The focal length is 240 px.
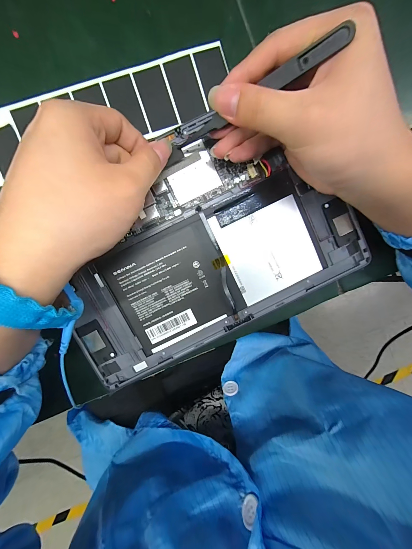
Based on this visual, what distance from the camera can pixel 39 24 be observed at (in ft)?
0.634

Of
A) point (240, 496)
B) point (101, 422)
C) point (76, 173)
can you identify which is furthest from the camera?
point (101, 422)

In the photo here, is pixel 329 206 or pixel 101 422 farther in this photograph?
pixel 101 422

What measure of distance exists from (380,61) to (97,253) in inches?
7.27

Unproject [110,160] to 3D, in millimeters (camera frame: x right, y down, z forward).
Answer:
(-65, -78, 160)

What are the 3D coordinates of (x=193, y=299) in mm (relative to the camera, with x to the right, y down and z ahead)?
(-11, 21, 202)

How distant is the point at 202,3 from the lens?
7.82 inches

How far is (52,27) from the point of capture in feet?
0.634

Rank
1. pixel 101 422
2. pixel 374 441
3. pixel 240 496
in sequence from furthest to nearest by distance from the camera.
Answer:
pixel 101 422 → pixel 240 496 → pixel 374 441

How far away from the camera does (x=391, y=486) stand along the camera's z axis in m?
0.159

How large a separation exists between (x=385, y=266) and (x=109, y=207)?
0.259 metres

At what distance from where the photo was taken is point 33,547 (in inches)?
8.13

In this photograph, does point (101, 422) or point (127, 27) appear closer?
point (127, 27)

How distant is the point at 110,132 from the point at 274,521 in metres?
0.291

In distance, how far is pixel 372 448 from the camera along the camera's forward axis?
0.171 m

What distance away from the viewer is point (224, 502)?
0.633 ft

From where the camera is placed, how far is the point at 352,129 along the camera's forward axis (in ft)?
0.412

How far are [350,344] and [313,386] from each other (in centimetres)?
101.1

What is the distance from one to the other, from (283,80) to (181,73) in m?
0.112

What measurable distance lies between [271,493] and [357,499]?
0.202 feet

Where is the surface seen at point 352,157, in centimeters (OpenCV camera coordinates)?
(8.3, -6.6, 13.3)

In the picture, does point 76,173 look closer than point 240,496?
Yes

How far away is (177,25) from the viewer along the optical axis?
0.199m
